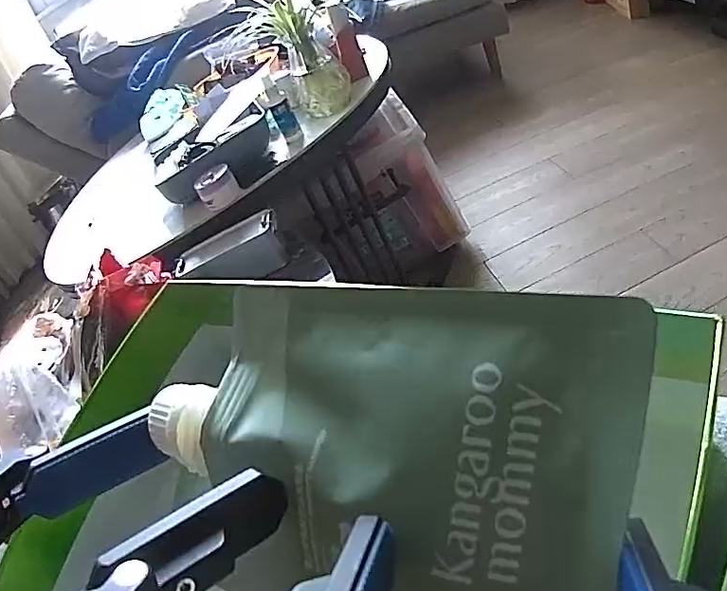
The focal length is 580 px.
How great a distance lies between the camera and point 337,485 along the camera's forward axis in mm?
130

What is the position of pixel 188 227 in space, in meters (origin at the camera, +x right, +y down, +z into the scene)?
(-0.249, -0.100, 0.793)

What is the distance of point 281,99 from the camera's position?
0.832 meters

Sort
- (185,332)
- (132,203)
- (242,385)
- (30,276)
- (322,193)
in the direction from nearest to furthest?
1. (242,385)
2. (185,332)
3. (322,193)
4. (132,203)
5. (30,276)

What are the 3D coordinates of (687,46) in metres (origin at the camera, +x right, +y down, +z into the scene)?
(0.962, -0.843, 1.528)

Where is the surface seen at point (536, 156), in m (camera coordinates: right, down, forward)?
(0.404, -0.346, 1.349)

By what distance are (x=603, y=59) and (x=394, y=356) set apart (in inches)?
72.36

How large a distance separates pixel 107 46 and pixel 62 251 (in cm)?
68.7

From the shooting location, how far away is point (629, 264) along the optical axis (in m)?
0.994

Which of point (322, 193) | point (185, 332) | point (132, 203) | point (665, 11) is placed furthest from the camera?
point (665, 11)

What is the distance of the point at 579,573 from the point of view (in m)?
0.097

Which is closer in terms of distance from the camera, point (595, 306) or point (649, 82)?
point (595, 306)

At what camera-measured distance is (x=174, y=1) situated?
146.2 cm

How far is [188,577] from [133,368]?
198 millimetres

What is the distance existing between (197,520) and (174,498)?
0.170m

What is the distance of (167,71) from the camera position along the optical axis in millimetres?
1340

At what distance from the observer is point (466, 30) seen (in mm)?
1595

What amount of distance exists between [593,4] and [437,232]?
160.7 cm

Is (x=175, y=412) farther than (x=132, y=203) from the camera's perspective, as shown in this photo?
No

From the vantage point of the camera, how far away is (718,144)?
3.708ft

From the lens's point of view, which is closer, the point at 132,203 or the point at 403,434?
the point at 403,434

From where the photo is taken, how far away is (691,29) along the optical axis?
160.5cm

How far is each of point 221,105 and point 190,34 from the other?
2.196 feet
